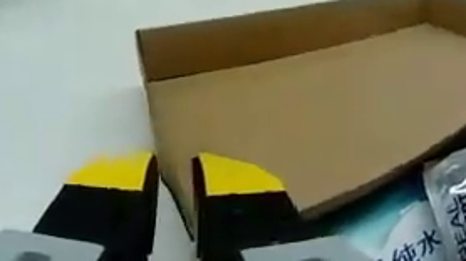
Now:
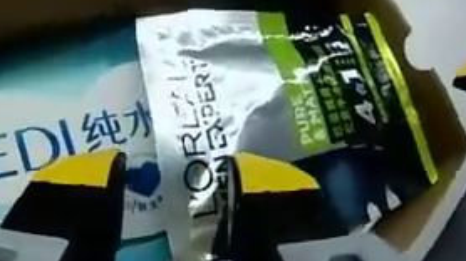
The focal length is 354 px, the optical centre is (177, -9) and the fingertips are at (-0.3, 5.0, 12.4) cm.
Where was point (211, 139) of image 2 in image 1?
out of view
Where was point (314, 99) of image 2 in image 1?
out of view
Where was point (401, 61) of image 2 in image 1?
out of view
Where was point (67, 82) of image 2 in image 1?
[376, 230]
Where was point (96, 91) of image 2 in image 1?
[396, 231]
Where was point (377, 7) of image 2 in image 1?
out of view
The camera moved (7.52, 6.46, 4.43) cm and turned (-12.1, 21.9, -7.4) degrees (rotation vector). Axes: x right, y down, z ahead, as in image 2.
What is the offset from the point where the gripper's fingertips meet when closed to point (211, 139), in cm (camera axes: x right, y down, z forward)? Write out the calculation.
In image 1: out of view, so can't triangulate
Depth by eye ≈ 12.7 cm
Right of the camera ≈ 1.3 cm
Down from the camera ≈ 5.7 cm
Offset = (right, down, depth) - fingertips = (1.3, 5.7, 12.7) - (-0.3, 5.0, 12.4) = (1.6, 0.7, 0.3) cm
Between the fingers? yes
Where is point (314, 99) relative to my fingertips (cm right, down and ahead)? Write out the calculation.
In image 1: out of view, so can't triangulate
Depth by eye ≈ 15.2 cm
Right of the camera ≈ 6.4 cm
Down from the camera ≈ 5.1 cm
Offset = (right, down, depth) - fingertips = (6.4, 5.1, 15.2) - (-0.3, 5.0, 12.4) = (6.7, 0.1, 2.8) cm
Between the fingers? no
